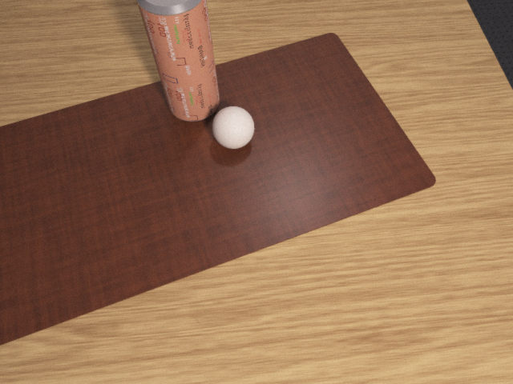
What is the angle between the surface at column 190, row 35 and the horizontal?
approx. 90 deg

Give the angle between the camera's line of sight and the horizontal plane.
approx. 62 deg

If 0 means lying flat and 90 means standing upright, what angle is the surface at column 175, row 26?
approx. 90 deg

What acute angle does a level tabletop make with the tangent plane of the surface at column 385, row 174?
approx. 0 deg

